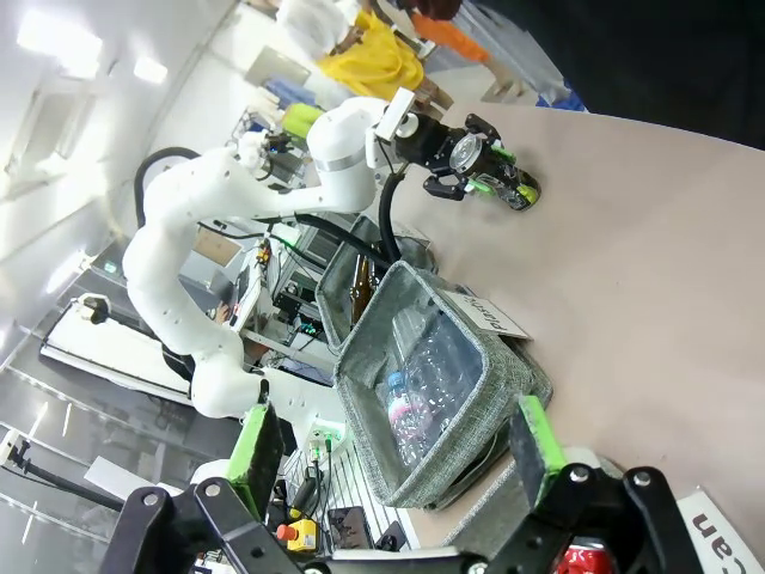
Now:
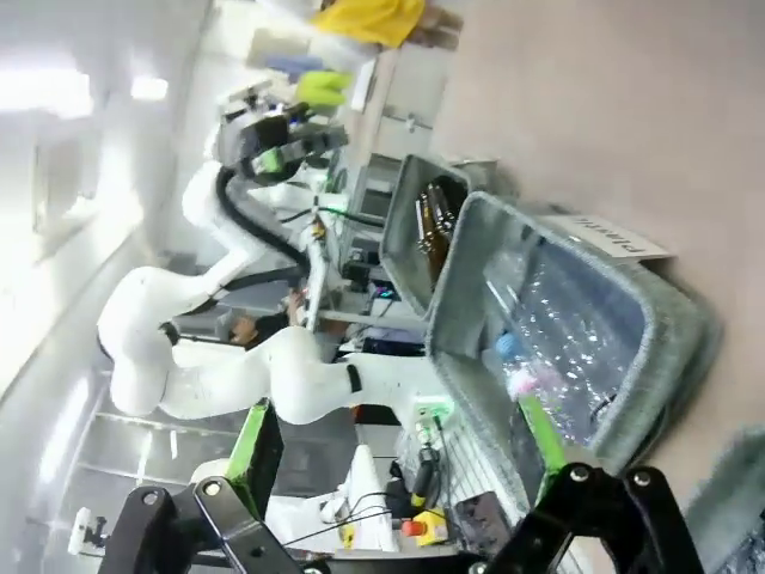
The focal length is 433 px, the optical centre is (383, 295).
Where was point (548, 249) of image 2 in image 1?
[443, 316]
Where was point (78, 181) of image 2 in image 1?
[60, 137]
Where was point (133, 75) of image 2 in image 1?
[137, 55]
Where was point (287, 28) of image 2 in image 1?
[293, 55]
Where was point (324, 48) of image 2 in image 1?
[321, 86]
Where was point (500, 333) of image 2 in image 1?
[393, 371]
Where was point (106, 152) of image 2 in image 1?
[93, 118]
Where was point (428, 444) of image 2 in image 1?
[315, 462]
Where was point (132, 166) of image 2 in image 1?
[110, 139]
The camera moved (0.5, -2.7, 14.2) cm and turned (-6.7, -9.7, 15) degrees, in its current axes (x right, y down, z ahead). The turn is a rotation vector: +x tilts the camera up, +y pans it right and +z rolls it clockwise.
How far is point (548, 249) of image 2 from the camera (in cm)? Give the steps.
Same point in image 1: (443, 316)
Lens distortion: too large to triangulate
Estimated depth ≈ 46.6 cm
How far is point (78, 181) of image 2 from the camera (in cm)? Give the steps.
Same point in image 1: (60, 137)
Lens distortion: too large to triangulate
Estimated depth ≈ 242.2 cm
